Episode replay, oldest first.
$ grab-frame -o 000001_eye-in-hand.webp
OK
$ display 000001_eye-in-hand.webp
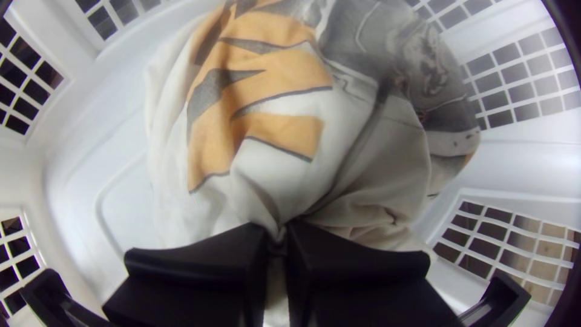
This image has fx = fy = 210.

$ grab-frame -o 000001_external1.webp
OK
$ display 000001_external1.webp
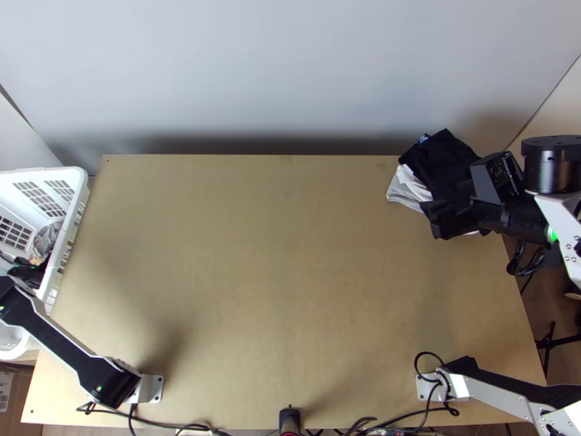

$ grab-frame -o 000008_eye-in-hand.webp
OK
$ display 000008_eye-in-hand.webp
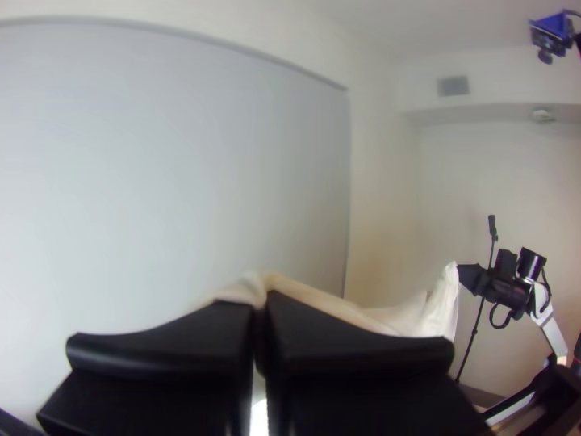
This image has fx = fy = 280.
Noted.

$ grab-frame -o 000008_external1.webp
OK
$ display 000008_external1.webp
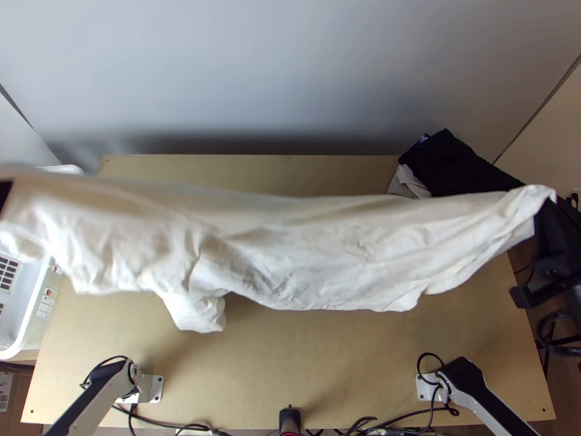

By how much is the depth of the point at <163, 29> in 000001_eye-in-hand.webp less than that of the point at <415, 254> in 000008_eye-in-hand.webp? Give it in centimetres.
172.7
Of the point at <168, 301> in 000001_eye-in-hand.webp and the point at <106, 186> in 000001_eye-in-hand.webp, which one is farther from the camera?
point at <106, 186> in 000001_eye-in-hand.webp
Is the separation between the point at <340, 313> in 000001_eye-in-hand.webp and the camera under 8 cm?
Yes
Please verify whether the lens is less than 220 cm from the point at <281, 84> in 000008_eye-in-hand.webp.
Yes
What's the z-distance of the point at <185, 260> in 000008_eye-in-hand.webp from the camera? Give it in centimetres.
83.8
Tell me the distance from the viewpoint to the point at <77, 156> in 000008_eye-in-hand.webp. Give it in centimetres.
60.3
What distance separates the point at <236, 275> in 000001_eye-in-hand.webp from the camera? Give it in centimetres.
3.7
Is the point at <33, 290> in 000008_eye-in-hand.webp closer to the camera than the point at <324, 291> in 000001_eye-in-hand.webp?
No
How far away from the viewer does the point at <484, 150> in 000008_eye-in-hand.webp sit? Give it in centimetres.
153.9
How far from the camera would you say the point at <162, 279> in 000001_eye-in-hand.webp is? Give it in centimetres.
3.8
